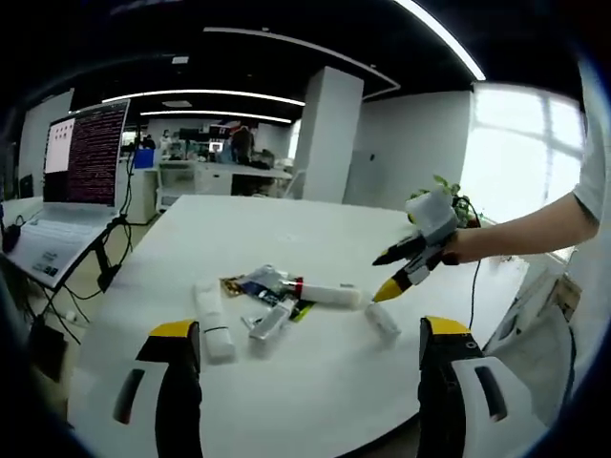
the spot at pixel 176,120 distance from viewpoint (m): 4.498
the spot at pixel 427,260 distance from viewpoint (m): 0.268
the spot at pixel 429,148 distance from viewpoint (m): 2.413
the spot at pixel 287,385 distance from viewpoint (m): 0.209
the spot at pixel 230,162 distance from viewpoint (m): 3.336
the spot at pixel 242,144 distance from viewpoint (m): 3.526
